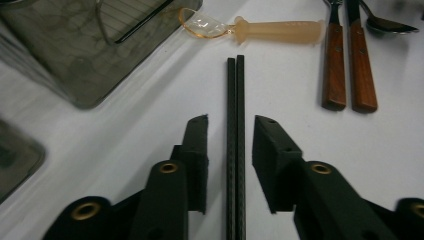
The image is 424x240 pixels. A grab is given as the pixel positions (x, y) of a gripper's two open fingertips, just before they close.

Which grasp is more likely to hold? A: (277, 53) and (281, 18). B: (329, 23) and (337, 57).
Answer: A

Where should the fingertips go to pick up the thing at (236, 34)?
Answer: [[268, 20], [270, 48]]

